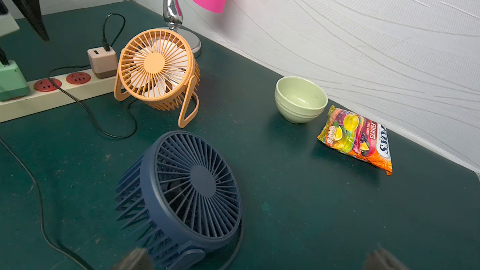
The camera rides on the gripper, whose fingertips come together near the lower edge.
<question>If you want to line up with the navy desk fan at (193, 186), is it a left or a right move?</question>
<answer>Left.</answer>
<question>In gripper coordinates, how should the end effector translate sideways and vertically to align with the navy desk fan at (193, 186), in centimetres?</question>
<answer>6.8 centimetres to the left, 6.2 centimetres down.</answer>
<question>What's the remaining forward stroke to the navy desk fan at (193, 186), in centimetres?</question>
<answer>12.8 centimetres.</answer>
